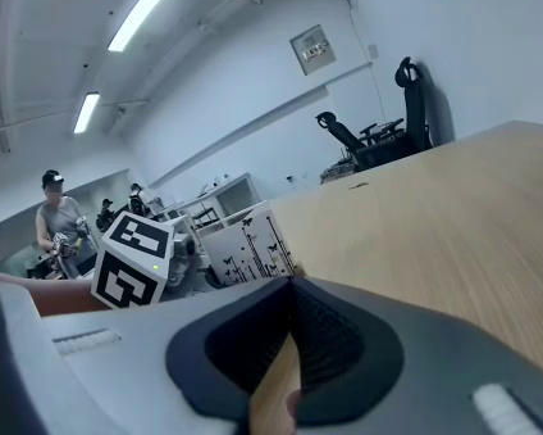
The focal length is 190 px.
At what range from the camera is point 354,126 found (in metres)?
2.07

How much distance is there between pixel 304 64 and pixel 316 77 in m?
0.24

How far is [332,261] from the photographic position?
29.3 cm

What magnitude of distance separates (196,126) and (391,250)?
350.3 centimetres

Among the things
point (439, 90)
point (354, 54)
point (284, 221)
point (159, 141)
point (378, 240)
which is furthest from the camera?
point (159, 141)

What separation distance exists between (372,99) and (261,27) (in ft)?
5.76

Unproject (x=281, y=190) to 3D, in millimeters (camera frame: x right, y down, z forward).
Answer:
(150, -429, 3082)

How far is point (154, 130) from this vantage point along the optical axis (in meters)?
3.44

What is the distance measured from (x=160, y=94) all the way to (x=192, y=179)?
5.752 feet

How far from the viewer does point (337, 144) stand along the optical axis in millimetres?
2344

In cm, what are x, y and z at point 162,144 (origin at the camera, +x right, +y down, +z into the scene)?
(-226.8, -140.5, 353.9)

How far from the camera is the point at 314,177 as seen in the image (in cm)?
273.7

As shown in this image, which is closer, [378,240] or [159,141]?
[378,240]

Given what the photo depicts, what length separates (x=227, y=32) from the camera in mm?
1996

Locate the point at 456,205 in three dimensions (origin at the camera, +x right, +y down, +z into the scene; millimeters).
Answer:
(286, -6, 225)

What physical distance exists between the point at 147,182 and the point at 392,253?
5276 mm

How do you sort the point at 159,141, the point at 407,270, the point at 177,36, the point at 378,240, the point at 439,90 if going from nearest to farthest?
the point at 407,270
the point at 378,240
the point at 439,90
the point at 177,36
the point at 159,141

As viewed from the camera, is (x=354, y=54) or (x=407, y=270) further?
(x=354, y=54)

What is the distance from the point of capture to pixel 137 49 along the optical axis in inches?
74.88

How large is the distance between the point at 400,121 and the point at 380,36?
800 mm

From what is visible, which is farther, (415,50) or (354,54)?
(354,54)

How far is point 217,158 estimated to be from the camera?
3257 mm

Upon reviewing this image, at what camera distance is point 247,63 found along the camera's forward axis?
215.9 centimetres
